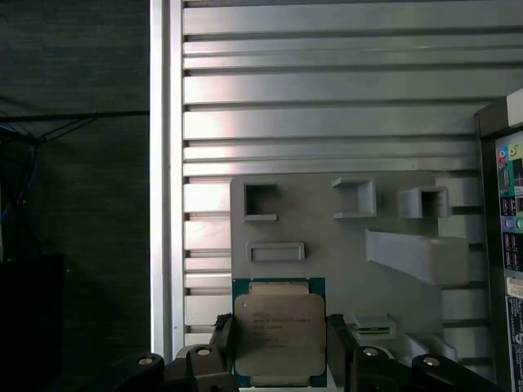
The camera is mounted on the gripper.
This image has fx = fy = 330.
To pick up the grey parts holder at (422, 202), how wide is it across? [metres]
0.046
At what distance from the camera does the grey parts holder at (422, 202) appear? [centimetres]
33.0
